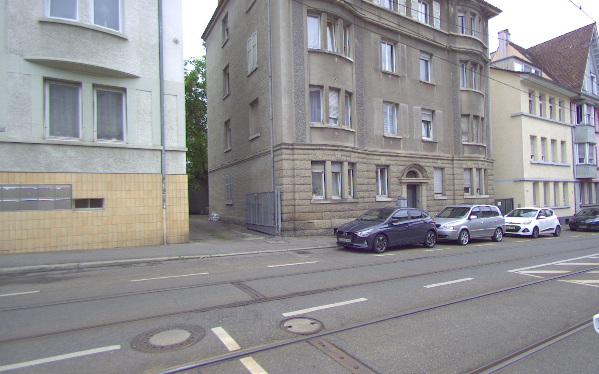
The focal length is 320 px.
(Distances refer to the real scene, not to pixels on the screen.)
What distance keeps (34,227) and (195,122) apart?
25052 mm

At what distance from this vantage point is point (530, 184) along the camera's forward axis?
2355cm

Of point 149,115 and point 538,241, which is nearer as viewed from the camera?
point 149,115

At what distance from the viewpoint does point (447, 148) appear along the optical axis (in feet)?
63.0

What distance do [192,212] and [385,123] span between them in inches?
742

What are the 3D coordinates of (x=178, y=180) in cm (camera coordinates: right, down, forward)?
(-410, -22, 1080)

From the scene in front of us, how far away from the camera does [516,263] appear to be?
8.13 meters

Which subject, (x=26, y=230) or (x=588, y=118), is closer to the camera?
(x=26, y=230)

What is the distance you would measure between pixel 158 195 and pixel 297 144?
5.88 m

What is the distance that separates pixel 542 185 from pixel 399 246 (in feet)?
68.0

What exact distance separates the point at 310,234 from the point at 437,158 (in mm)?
9951

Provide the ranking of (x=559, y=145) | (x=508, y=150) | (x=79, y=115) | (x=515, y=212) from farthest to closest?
(x=559, y=145)
(x=508, y=150)
(x=515, y=212)
(x=79, y=115)

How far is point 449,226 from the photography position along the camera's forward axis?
40.5 ft

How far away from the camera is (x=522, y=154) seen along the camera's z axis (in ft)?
75.1

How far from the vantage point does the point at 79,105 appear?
944 cm

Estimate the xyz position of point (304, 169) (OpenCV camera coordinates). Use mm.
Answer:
(236, -734, 13651)

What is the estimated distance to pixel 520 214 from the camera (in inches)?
629

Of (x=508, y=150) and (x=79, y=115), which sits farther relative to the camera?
(x=508, y=150)

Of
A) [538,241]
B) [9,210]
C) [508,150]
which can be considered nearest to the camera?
[9,210]

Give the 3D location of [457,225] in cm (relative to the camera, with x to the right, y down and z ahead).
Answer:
(619, 144, 1235)

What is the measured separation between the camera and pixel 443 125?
62.9 feet

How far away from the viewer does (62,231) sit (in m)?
9.05

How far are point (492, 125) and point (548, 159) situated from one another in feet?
19.8
